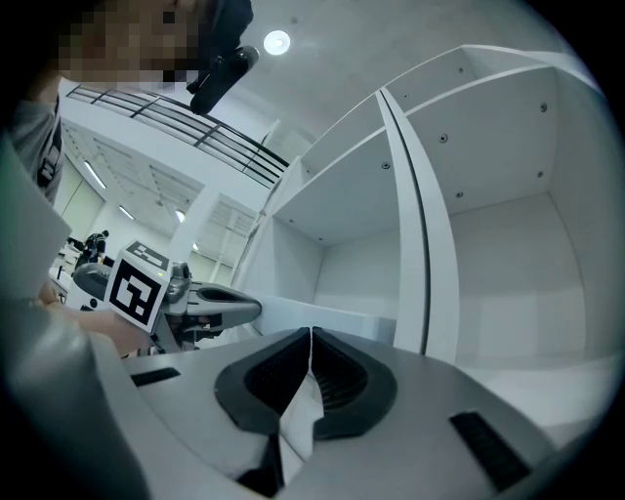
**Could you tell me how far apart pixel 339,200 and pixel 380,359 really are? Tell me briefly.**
Taking depth into account, pixel 339,200 and pixel 380,359 are 32.2 cm apart.

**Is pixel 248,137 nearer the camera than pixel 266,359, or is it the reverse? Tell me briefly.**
Of pixel 248,137 and pixel 266,359, the camera is closer to pixel 266,359.

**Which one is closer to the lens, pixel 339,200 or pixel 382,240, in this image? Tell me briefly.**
Of the two, pixel 339,200 and pixel 382,240, the one nearest the camera is pixel 339,200.

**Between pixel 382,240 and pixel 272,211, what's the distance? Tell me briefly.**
distance from pixel 382,240 to pixel 272,211 is roughly 34.7 cm

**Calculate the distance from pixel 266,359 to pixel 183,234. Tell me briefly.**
A string stretched from pixel 266,359 to pixel 183,234 would measure 190.0 cm.

